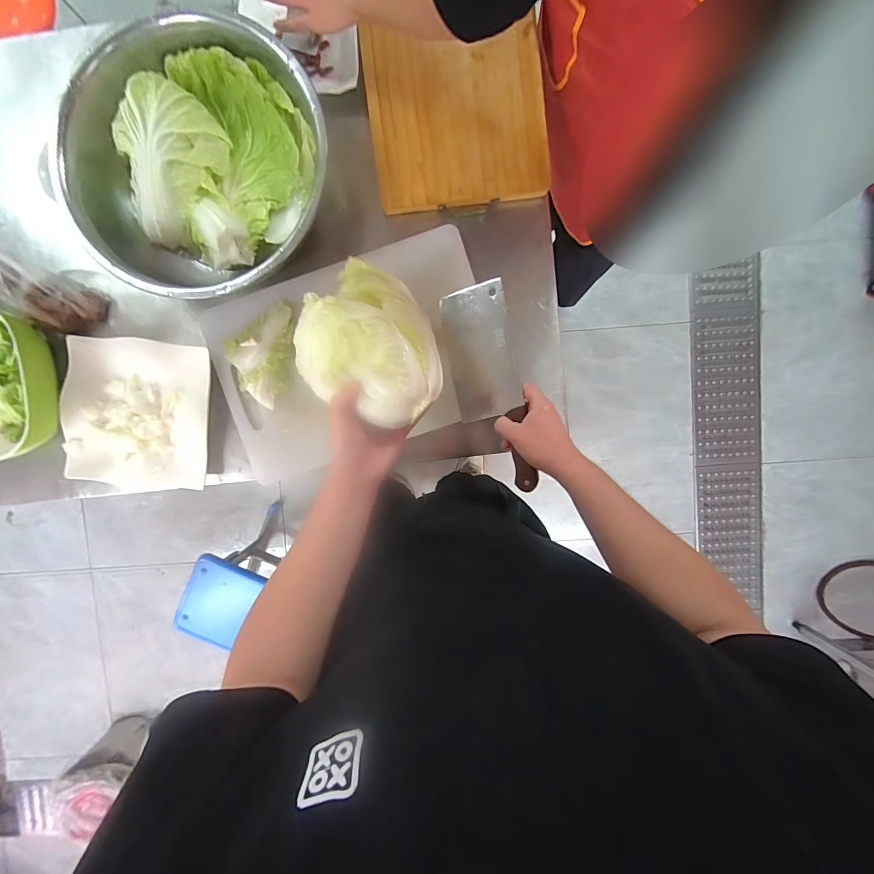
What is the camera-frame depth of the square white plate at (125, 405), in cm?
64.7
